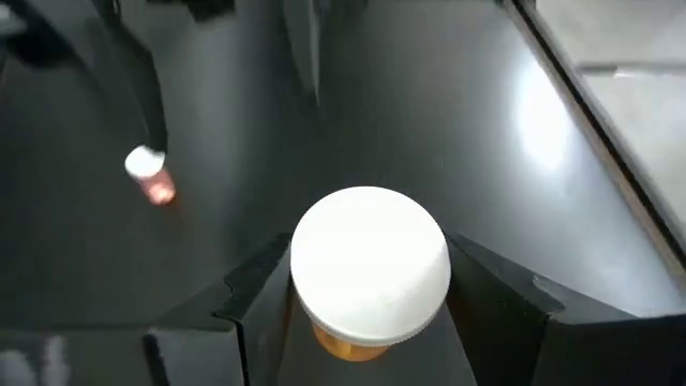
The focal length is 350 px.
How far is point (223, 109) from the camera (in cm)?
40.4
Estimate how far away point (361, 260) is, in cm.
9.2
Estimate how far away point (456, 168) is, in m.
0.420
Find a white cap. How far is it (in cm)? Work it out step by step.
Position in the image: (370, 258)
Edge pixels: (291, 266), (449, 266)
Size in pixels = 449 - 291 = 158 px
Real size ~ 4.2 cm
Depth = focal length * real size / size in pixels = 350 * 4.2 / 158 = 9.3 cm
